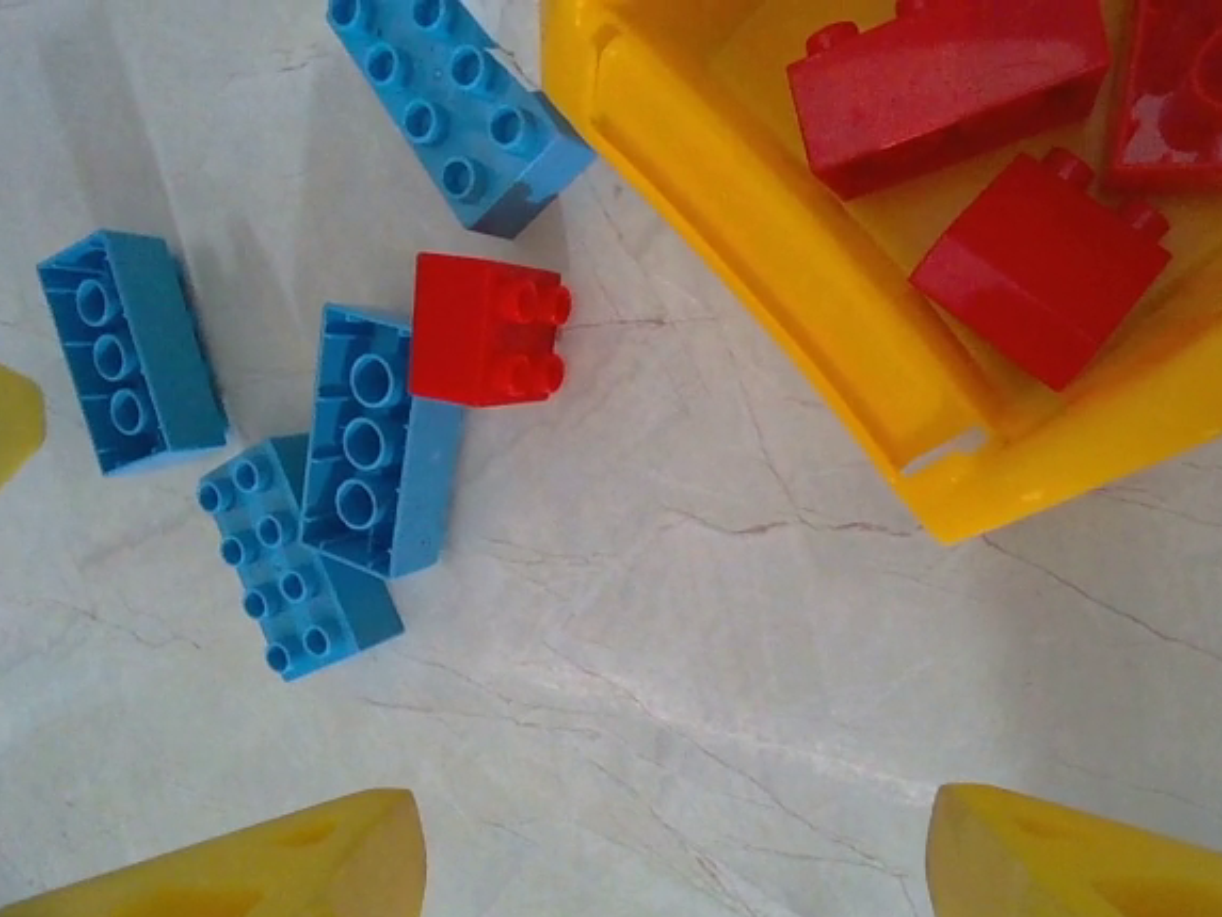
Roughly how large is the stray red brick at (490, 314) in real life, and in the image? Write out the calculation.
Real size ~ 3.1 cm
Endpoints: (481, 405), (496, 261)
Apparent size = sqrt((496 - 481)**2 + (405 - 261)**2) = 145 px
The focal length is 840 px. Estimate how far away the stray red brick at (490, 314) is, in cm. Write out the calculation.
Depth = focal length * real size / apparent size = 840 * 3.1 / 145 = 18.0 cm
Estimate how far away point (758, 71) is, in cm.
17.3
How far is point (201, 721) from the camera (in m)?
0.282
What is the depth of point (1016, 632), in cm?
17.9
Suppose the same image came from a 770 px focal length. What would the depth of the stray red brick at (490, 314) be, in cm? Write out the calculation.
Depth = focal length * real size / apparent size = 770 * 3.1 / 145 = 16.5 cm
